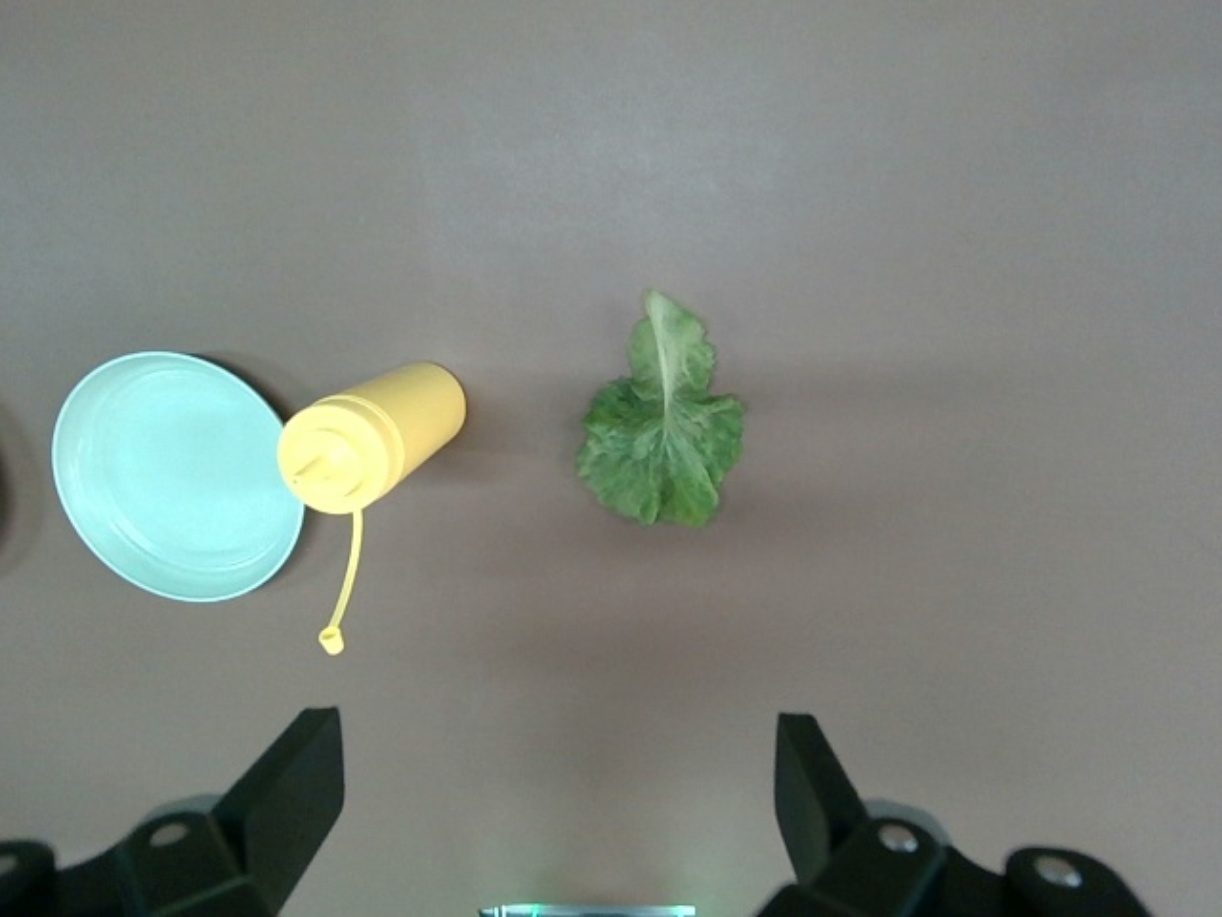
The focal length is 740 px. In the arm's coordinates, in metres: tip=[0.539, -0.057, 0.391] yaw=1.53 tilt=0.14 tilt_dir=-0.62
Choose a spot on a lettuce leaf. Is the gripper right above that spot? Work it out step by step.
Lettuce leaf: at (659, 449)
Going straight down, the gripper lands at: (636, 420)
Gap right in the image ≈ 0.017 m
Gap up in the image ≈ -0.021 m
Image right, in the arm's axes = (cos(yaw), sin(yaw)) = (cos(1.53), sin(1.53)) = (0.041, 0.999)
Image up, in the arm's axes = (-sin(yaw), cos(yaw)) = (-0.999, 0.041)
Move = gap right × image right + gap up × image up = 0.017 × (0.041, 0.999) + (-0.021) × (-0.999, 0.041) = (0.022, 0.016) m
Goal = tip + move = (0.539, -0.057) + (0.022, 0.016) = (0.561, -0.041) m
Distance to move = √(0.022² + 0.016²) = 0.027 m
Lined up (within 0.02 m)? 0.027 ≥ 0.02, so no
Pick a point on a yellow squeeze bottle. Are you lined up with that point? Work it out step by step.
Yellow squeeze bottle: at (358, 440)
Going straight down, the gripper lands at: (636, 420)
Gap right in the image ≈ -0.142 m
Gap up in the image ≈ 0.016 m (measured in the arm's xy plane; from this camera angle, the point appears below the landing spot)
Image right, in the arm's axes = (cos(yaw), sin(yaw)) = (cos(1.53), sin(1.53)) = (0.041, 0.999)
Image up, in the arm's axes = (-sin(yaw), cos(yaw)) = (-0.999, 0.041)
Move = gap right × image right + gap up × image up = -0.142 × (0.041, 0.999) + 0.016 × (-0.999, 0.041) = (-0.022, -0.141) m
Goal = tip + move = (0.539, -0.057) + (-0.022, -0.141) = (0.517, -0.198) m
Distance to move = √((-0.022)² + (-0.141)²) = 0.143 m
Lined up (within 0.02 m)? 0.143 ≥ 0.02, so no
